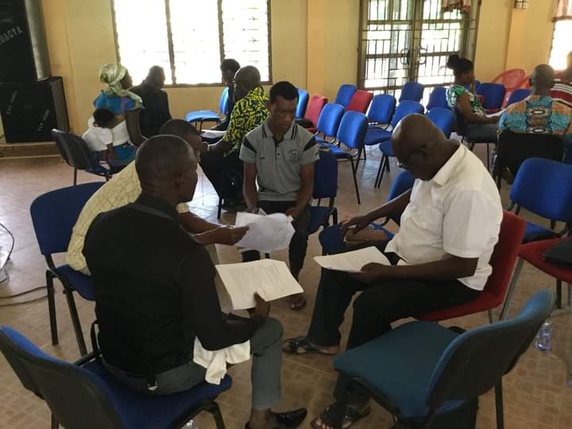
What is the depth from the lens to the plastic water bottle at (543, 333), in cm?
254.9
